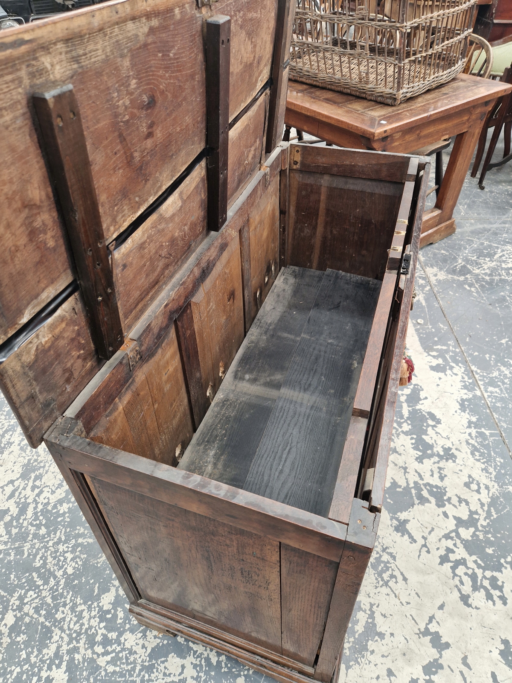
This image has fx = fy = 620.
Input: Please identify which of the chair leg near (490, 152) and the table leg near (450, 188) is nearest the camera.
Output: The table leg
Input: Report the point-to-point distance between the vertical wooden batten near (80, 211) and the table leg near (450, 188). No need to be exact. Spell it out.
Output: Six feet
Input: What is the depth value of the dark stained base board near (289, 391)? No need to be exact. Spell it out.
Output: Six feet
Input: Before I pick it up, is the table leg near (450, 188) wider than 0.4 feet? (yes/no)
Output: No
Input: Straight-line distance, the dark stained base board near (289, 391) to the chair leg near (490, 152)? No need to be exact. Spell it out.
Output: Six feet
